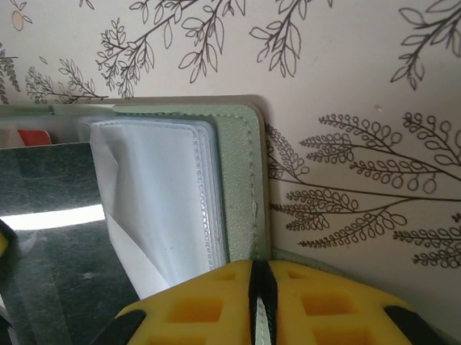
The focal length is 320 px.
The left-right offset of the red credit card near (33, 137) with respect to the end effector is 89 millimeters to the left.
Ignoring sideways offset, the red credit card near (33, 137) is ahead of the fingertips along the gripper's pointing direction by 43 millimeters.
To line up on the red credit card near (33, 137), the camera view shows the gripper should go up.
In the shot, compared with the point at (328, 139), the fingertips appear lower.
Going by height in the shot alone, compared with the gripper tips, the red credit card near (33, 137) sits higher.
